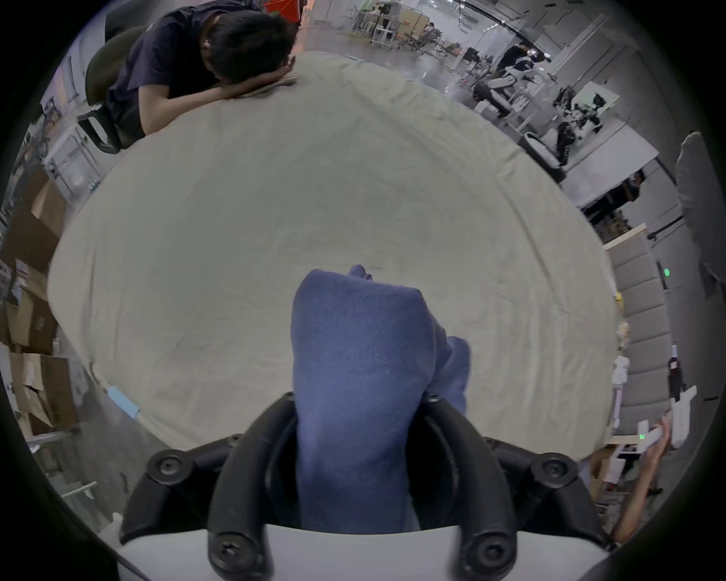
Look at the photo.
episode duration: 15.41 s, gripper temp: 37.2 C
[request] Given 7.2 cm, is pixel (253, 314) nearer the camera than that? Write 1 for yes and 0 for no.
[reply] 0
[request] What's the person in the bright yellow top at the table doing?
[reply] The top is dark, not yellow; they're resting their head on their arms.
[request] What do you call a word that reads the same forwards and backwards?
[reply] A palindrome
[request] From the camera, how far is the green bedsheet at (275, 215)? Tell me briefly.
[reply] The green bedsheet at (275, 215) sits 21.2 cm from the camera.
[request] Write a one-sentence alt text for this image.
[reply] Fisheye view of a black gripper holding fabric over a cloth-covered table, with a person resting their head at the far edge.
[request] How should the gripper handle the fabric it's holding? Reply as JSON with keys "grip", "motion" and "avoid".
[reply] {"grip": "gentle but firm pinch", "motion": "lift slowly, then lower it flat onto the table", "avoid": "snagging it on the finger joints"}
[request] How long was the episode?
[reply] The episode lasted 15.41 s.
